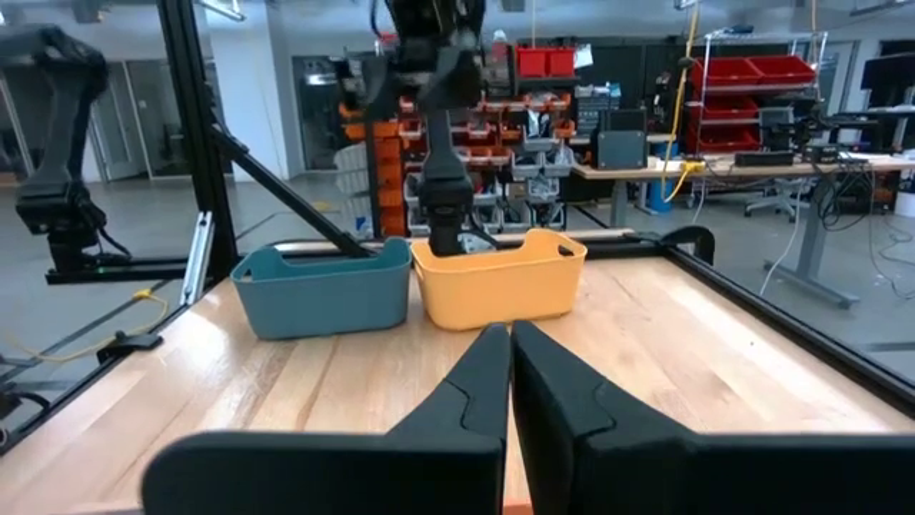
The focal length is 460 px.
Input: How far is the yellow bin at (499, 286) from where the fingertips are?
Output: 43.5 cm
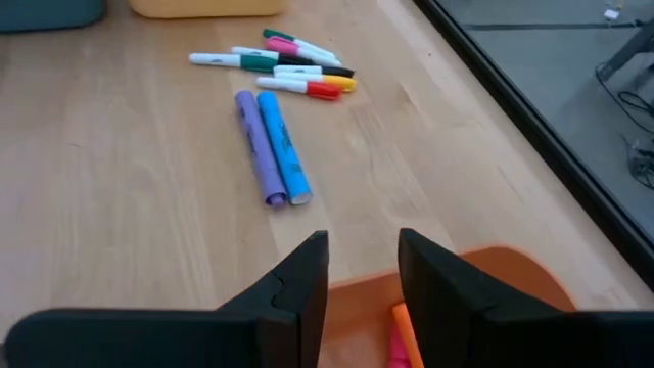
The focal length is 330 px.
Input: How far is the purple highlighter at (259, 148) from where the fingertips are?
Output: 18.5 cm
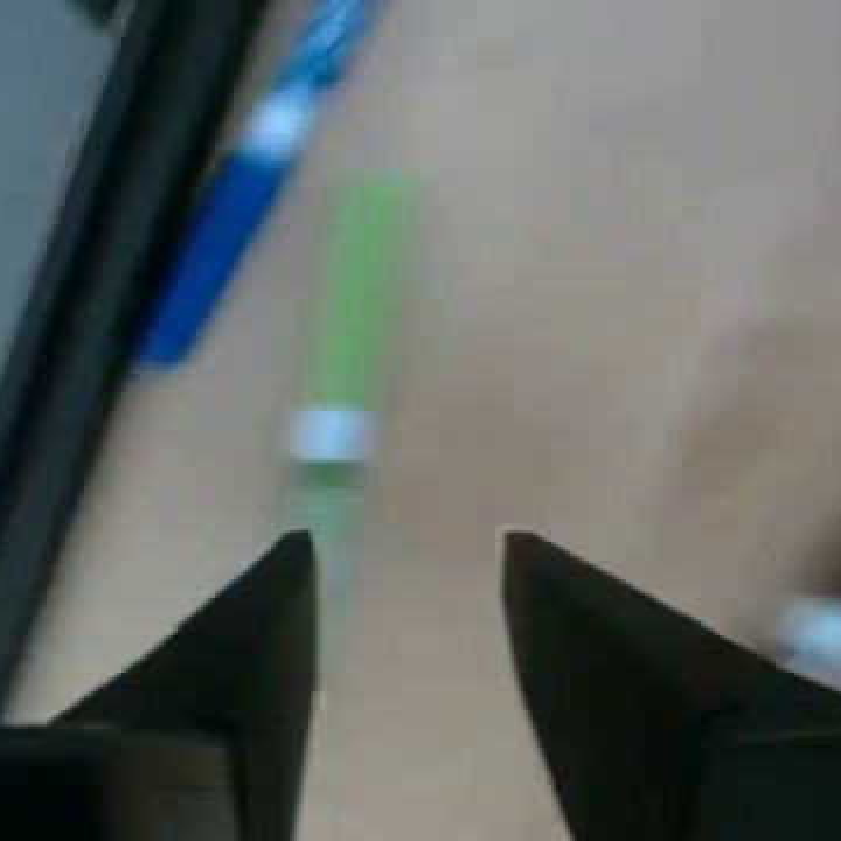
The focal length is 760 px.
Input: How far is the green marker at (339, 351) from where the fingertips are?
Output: 5.3 cm
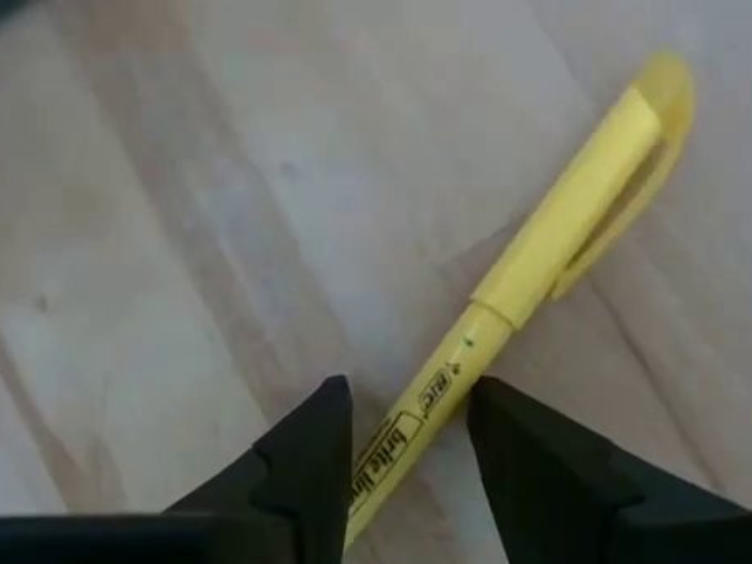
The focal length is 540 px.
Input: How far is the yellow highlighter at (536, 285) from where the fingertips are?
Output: 3.5 cm
